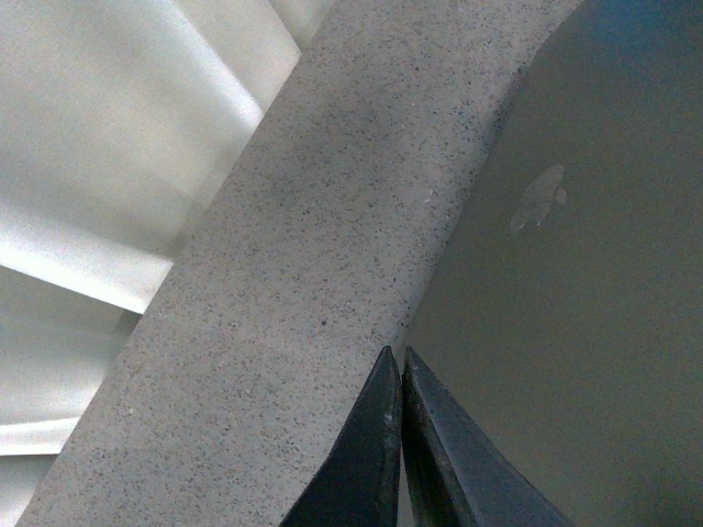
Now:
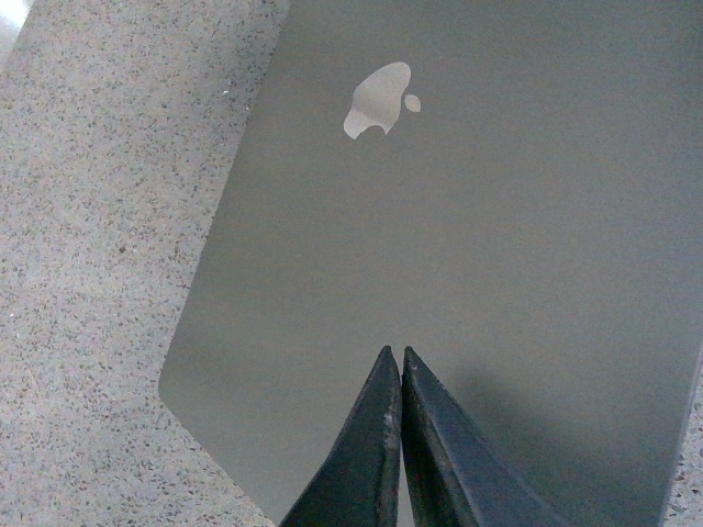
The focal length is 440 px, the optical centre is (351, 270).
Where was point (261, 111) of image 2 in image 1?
[463, 222]
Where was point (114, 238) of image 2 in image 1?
[317, 312]
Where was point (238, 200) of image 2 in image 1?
[437, 297]
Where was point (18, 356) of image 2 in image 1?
[224, 398]
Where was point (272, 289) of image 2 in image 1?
[466, 382]
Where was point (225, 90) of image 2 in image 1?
[427, 198]
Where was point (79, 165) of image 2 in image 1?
[292, 245]
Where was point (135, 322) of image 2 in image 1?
[330, 388]
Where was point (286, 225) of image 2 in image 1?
[482, 327]
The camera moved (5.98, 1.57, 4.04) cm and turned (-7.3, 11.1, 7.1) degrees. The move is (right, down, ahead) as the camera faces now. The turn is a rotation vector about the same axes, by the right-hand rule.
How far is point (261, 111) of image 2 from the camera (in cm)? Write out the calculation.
In image 1: (463, 222)
Lens distortion: small
Without the rotation = (463, 222) rotated by (7.3, -11.1, -7.1) degrees = (367, 158)
Disparity in x = 367 - 261 = 106 px
Pixels from centre = 367 - 351 = 16 px
Depth = (focal length × move right - pixels from centre × move ahead) / disparity = (440 × 5.98 - 16 × 4.04) / 106 = (2631.2 - 64.64) / 106 = 2566.56 / 106 = 24.2 cm
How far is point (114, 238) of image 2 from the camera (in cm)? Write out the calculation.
In image 1: (317, 312)
Lens distortion: small
Without the rotation = (317, 312) rotated by (7.3, -11.1, -7.1) degrees = (231, 266)
Disparity in x = 231 - 114 = 117 px
Pixels from centre = 231 - 351 = -120 px
Depth = (focal length × move right - pixels from centre × move ahead) / disparity = (440 × 5.98 - (-120) × 4.04) / 117 = (2631.2 - (-484.8)) / 117 = 3116 / 117 = 26.6 cm
